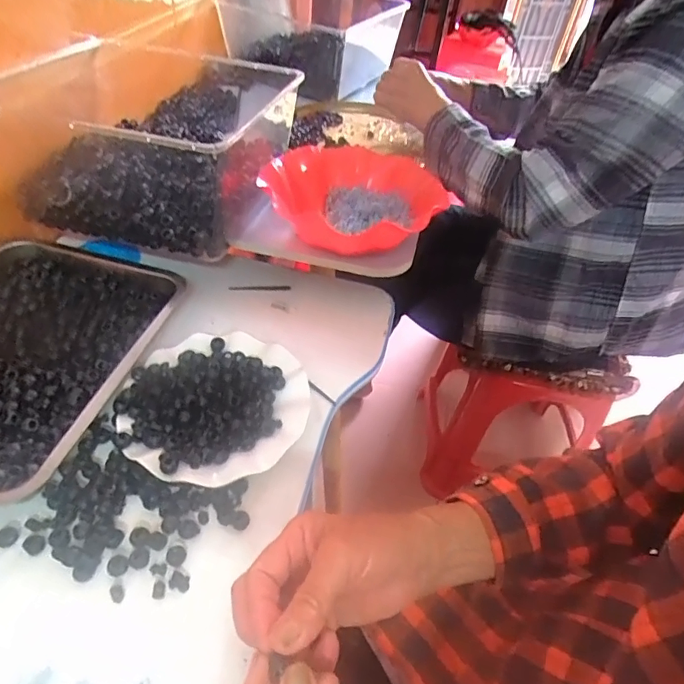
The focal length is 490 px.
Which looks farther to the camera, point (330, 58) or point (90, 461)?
point (330, 58)

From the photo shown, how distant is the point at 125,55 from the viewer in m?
0.696

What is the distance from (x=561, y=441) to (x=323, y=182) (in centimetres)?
105.6

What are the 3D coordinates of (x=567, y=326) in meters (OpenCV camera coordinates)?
(0.349, -0.024, 0.755)

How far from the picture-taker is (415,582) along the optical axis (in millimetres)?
319

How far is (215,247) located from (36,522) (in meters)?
0.317

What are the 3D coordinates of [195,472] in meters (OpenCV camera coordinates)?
(-0.132, 0.118, 0.442)

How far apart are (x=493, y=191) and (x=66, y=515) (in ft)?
1.893

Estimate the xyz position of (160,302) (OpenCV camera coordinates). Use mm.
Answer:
(-214, -47, 575)

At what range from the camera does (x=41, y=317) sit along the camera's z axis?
1.776 ft

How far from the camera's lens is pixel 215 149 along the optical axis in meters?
0.452

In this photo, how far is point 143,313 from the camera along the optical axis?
0.554m

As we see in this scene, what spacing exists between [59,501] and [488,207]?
0.566m

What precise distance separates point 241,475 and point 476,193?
45.3 cm

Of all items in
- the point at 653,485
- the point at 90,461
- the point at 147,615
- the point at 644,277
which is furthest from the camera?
the point at 644,277

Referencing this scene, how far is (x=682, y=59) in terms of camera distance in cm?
51.2

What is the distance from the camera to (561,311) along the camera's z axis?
2.454 feet

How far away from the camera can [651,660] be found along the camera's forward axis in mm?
254

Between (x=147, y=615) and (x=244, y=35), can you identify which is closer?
(x=147, y=615)

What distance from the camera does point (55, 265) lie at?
601mm

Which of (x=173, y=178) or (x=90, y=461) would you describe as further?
(x=173, y=178)

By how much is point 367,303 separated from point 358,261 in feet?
0.265

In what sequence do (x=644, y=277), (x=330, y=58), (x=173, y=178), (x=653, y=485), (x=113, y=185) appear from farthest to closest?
(x=330, y=58) > (x=644, y=277) > (x=173, y=178) > (x=113, y=185) > (x=653, y=485)
